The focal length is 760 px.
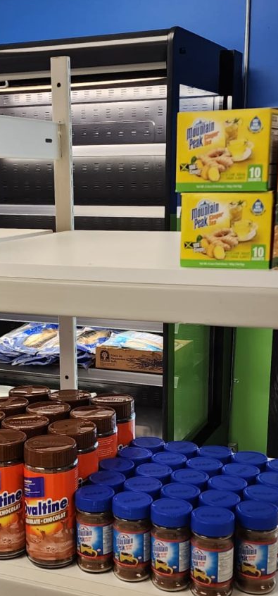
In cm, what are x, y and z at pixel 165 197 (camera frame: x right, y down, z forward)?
(11, -42, 338)

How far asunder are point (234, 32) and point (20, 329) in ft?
5.95

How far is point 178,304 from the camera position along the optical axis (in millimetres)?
1094

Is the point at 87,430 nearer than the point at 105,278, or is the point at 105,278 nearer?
the point at 105,278

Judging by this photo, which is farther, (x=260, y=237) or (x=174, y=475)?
(x=174, y=475)

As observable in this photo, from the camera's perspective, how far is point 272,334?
3969 millimetres

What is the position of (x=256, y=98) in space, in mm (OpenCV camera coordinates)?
(587, -991, 4076)

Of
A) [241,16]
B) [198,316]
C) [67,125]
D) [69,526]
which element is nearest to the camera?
[198,316]

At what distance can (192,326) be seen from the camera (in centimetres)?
366

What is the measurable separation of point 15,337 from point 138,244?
2.31 meters

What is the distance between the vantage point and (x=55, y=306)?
1.18 metres

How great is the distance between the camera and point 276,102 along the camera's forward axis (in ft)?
13.3

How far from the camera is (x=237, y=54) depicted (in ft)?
13.0

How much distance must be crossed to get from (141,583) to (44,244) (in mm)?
730

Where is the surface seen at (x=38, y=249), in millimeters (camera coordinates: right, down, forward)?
(-198, -94, 1514)

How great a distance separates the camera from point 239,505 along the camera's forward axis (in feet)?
4.10

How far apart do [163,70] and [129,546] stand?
2.59 meters

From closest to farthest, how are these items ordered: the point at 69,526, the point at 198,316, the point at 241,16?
the point at 198,316, the point at 69,526, the point at 241,16

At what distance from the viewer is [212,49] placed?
372cm

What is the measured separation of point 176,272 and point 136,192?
2848 mm

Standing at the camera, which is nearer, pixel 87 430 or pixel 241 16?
pixel 87 430

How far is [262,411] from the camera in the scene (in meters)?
4.18

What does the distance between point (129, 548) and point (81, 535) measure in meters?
0.09
